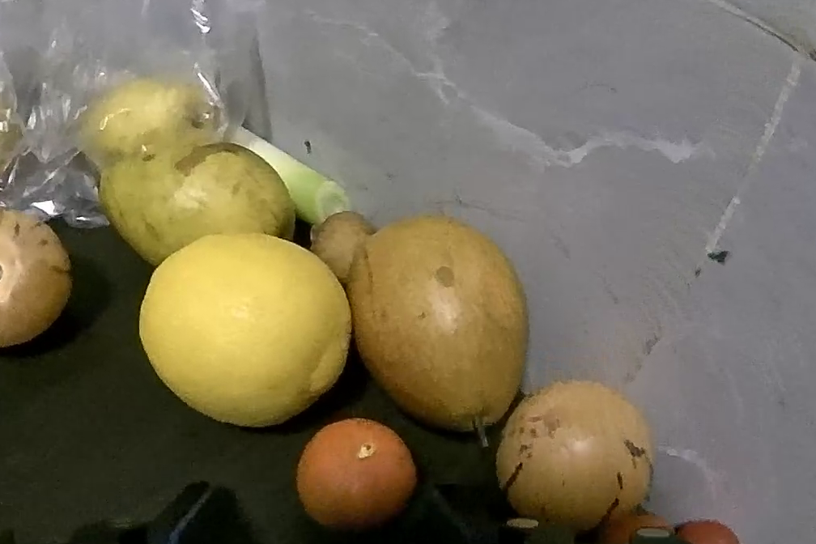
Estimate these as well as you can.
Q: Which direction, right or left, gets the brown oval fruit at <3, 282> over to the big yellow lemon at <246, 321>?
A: right
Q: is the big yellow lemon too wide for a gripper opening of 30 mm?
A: yes
